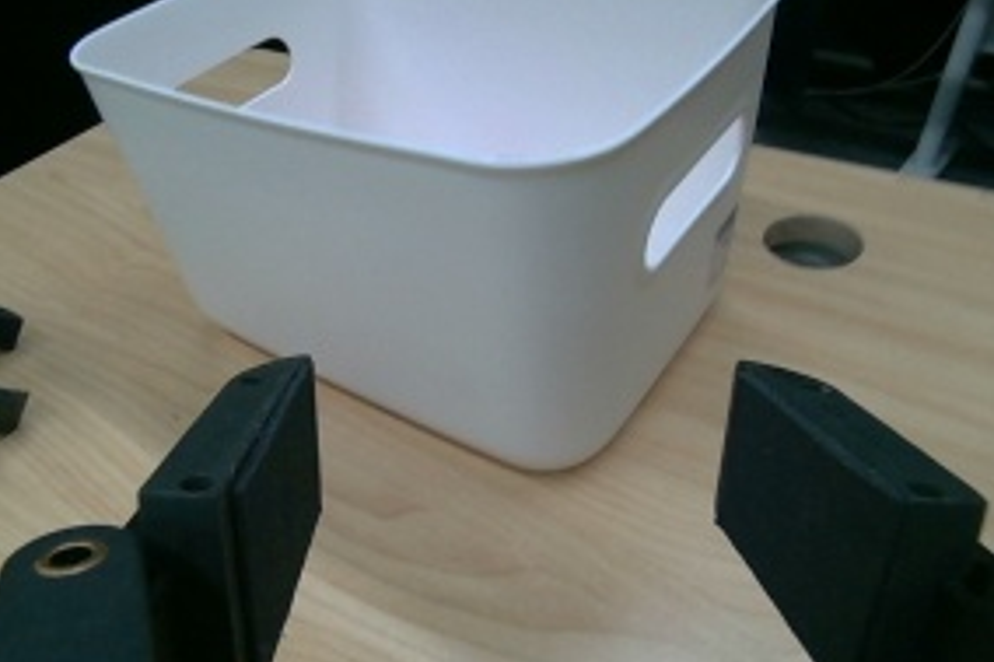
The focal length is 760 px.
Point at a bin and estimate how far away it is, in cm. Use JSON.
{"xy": [418, 264], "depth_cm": 25.2}
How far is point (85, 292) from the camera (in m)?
0.454
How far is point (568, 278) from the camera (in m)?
0.230
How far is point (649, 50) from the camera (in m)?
0.341
